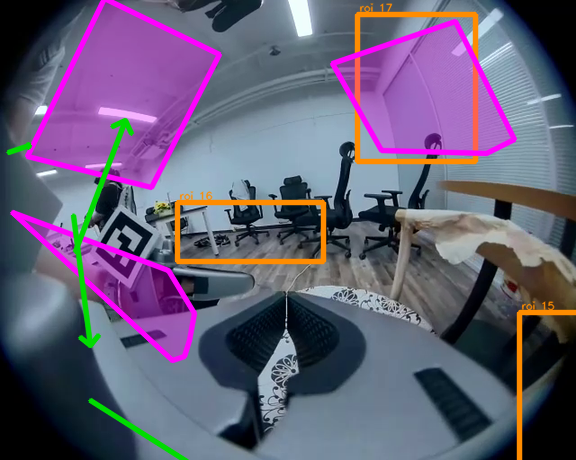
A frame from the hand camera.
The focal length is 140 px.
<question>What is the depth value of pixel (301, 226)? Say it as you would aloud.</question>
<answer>two hundred twenty-eight centimetres</answer>
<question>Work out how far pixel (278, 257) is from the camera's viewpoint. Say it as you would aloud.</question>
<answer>one hundred fifty-eight centimetres</answer>
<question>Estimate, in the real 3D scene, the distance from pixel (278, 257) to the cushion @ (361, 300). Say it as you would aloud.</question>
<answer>one hundred thirty-three centimetres</answer>
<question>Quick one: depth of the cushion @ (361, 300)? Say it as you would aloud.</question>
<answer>thirty centimetres</answer>
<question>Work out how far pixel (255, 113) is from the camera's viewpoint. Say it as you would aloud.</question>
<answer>two hundred thirty-four centimetres</answer>
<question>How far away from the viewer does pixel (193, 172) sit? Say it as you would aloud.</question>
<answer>three hundred two centimetres</answer>
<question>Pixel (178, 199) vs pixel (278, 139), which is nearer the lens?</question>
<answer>pixel (278, 139)</answer>
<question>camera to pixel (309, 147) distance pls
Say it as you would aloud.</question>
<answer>two hundred thirty-two centimetres</answer>
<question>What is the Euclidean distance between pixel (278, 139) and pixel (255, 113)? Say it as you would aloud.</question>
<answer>eighty-five centimetres</answer>
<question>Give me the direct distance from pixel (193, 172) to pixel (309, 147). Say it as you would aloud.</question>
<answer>two hundred ninety-nine centimetres</answer>
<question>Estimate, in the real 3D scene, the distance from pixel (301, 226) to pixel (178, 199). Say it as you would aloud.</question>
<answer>three hundred seventy-five centimetres</answer>
